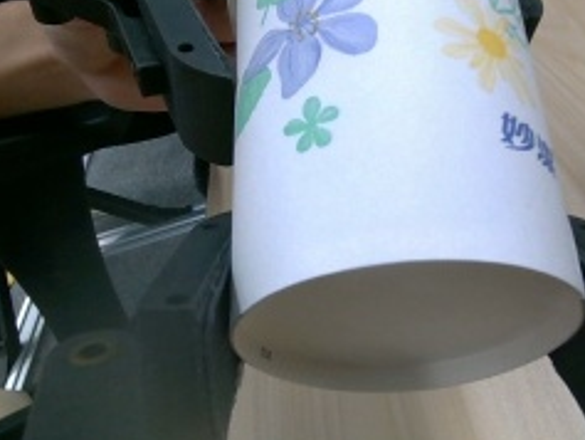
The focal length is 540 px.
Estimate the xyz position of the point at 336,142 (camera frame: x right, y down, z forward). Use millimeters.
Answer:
(5, -9, 63)

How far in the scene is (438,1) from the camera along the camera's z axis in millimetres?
66

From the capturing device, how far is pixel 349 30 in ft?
0.218

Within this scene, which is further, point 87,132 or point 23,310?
point 23,310

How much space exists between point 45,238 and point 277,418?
285 millimetres

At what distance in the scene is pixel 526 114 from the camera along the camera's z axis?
0.067 metres

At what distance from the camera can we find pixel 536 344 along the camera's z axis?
79mm

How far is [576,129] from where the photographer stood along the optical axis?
0.877ft

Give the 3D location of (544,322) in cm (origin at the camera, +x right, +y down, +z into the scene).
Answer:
(3.6, 1.5, 7.4)

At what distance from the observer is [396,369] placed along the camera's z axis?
0.289ft

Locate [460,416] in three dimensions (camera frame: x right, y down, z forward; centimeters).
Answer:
(5.9, 6.9, 18.2)

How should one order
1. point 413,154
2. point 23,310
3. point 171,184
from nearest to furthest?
point 413,154 < point 23,310 < point 171,184

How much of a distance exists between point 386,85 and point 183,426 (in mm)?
50

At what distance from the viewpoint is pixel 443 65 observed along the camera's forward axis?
0.063 m

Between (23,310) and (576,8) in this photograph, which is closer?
(576,8)

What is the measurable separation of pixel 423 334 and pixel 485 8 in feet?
0.151

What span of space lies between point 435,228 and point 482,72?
0.070ft

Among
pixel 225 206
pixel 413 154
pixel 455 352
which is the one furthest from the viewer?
pixel 225 206

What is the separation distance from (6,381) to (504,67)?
1.340m

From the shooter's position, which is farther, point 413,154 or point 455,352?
point 455,352

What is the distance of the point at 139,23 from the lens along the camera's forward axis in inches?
4.75

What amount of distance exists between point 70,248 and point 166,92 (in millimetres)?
354

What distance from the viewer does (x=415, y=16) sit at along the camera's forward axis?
6.5cm
